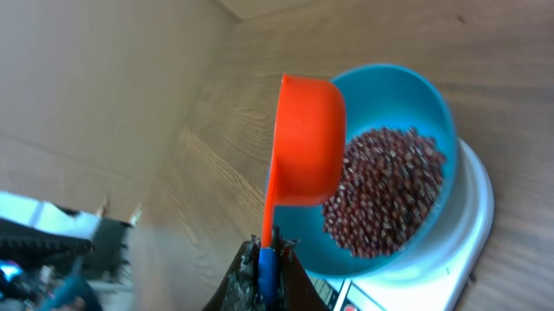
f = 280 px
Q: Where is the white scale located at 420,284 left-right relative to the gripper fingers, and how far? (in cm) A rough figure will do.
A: Estimate: 11 centimetres right.
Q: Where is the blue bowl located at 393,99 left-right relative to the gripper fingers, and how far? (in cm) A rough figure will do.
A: Estimate: 10 centimetres right.
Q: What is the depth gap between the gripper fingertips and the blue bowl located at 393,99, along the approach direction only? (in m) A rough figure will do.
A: About 0.17 metres, forward only.
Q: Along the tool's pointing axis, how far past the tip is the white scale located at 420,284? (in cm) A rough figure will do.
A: Roughly 8 centimetres ahead of the tips.
